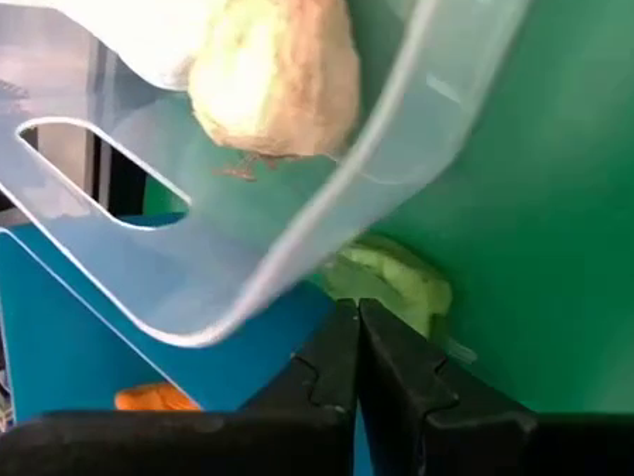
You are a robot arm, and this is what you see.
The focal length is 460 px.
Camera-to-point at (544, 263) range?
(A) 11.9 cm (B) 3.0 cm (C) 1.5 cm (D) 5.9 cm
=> A
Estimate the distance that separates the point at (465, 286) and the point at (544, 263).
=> 2.3 cm
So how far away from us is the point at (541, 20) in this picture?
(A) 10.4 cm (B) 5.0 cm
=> A
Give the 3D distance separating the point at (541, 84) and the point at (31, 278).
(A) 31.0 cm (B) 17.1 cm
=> B
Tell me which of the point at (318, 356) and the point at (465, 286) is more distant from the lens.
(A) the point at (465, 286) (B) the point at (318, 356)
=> A
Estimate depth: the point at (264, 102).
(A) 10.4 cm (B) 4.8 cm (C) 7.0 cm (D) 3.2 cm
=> A
